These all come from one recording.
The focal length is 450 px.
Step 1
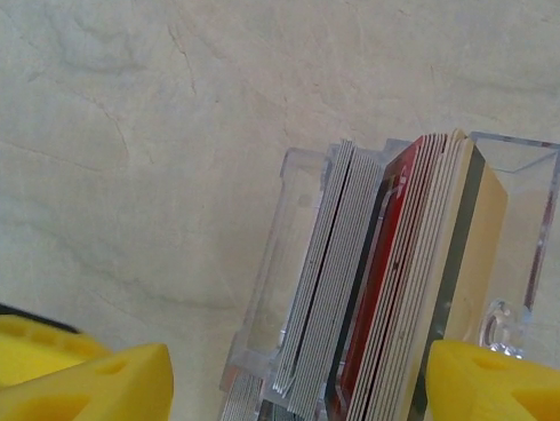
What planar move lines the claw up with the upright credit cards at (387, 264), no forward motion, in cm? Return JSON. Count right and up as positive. {"right_cm": 2.4, "up_cm": 0.4}
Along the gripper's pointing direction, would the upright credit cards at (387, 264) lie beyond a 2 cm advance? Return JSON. {"estimate": true}
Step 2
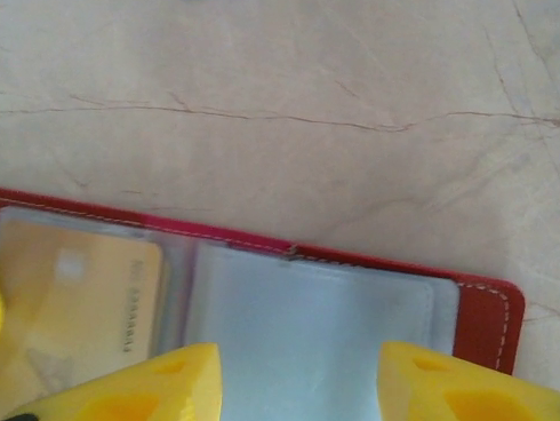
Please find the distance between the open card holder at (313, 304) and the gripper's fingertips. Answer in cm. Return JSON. {"estimate_cm": 2.7}
